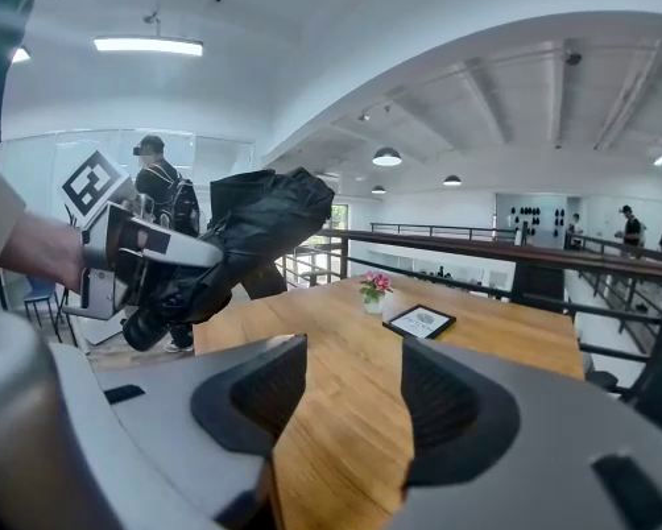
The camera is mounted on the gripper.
<question>Is point (x=518, y=178) more than 2.7 m from where the picture was taken?
A) Yes B) No</question>
<answer>A</answer>
<question>Depth of point (x=471, y=112) from the viewer?
A) 1.47 m B) 2.84 m</question>
<answer>B</answer>
<question>How far away does point (x=326, y=326) sit from the point where this was shot?
A) 0.61 m B) 0.31 m</question>
<answer>A</answer>
<question>I'd like the distance from the camera to point (x=197, y=164).
A) 2.72 m B) 1.76 m</question>
<answer>A</answer>
